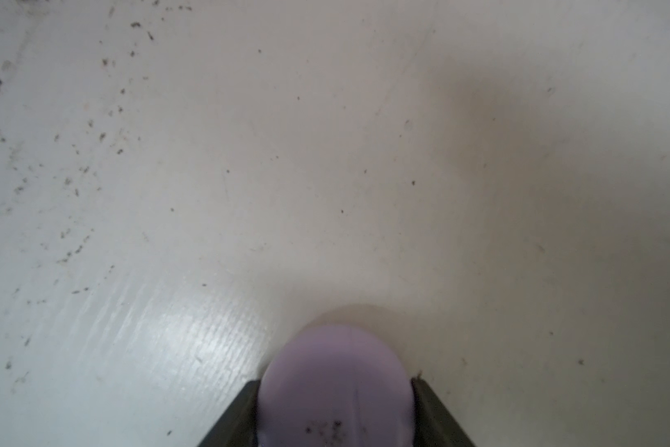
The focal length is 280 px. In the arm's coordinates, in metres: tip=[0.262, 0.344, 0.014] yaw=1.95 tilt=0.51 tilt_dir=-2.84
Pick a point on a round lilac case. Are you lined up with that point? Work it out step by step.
Round lilac case: at (334, 409)
Going straight down, the gripper lands at: (332, 396)
Gap right in the image ≈ 0.000 m
Gap up in the image ≈ 0.004 m
Image right, in the arm's axes = (cos(yaw), sin(yaw)) = (cos(1.95), sin(1.95)) = (-0.370, 0.929)
Image up, in the arm's axes = (-sin(yaw), cos(yaw)) = (-0.929, -0.370)
Move = gap right * image right + gap up * image up = 0.000 * (-0.370, 0.929) + 0.004 * (-0.929, -0.370) = (-0.004, -0.001) m
Target = tip + move = (0.262, 0.344) + (-0.004, -0.001) = (0.258, 0.343) m
Distance to move = sqrt((-0.004)^2 + (-0.001)^2) = 0.004 m
Lined up (within 0.02 m)? 0.004 < 0.02, so yes
